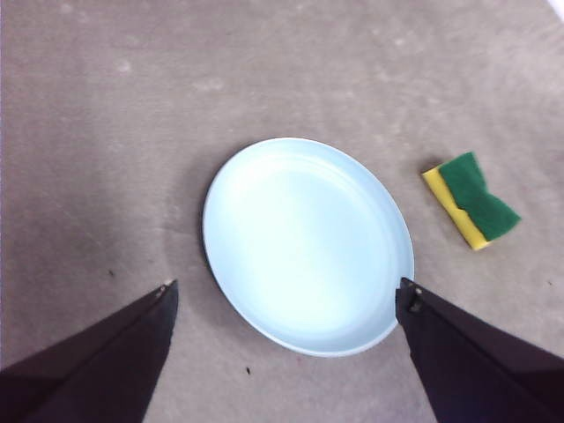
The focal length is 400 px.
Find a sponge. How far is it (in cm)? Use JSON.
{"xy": [482, 218], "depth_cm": 43.5}
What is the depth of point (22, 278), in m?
0.271
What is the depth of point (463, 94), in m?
0.579
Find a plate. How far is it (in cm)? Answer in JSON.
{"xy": [308, 242], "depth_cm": 36.7}
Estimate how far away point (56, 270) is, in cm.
28.2
